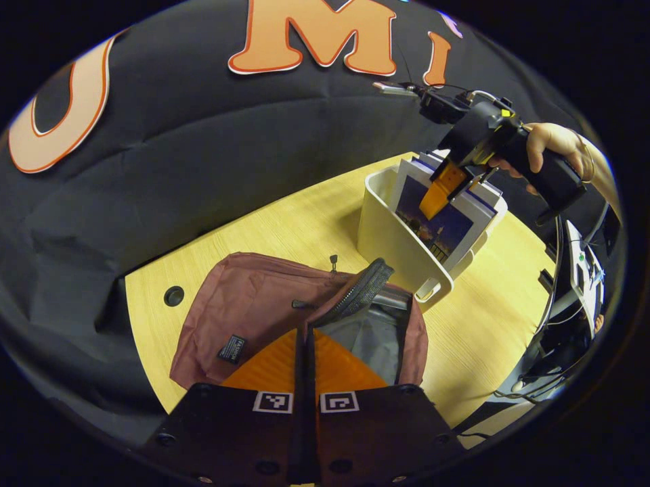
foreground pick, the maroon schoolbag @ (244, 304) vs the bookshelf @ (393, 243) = the maroon schoolbag
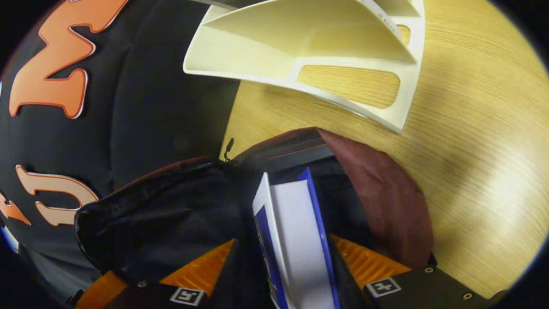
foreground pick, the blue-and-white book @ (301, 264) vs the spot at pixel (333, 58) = the blue-and-white book @ (301, 264)
